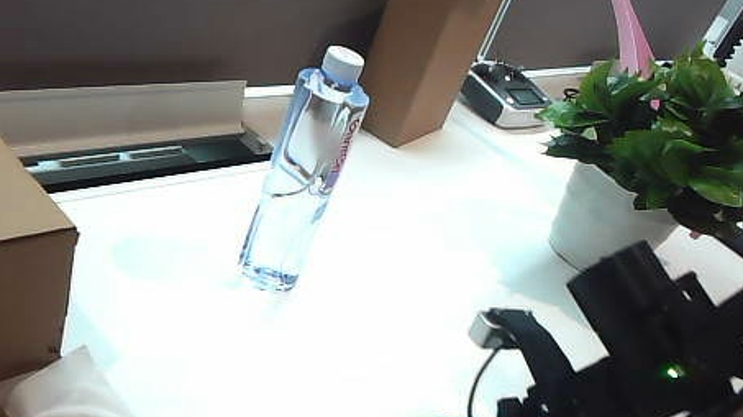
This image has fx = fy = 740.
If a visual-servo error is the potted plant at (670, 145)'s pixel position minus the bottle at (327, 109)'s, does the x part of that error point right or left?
Right

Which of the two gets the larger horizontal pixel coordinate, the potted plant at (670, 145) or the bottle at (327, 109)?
The potted plant

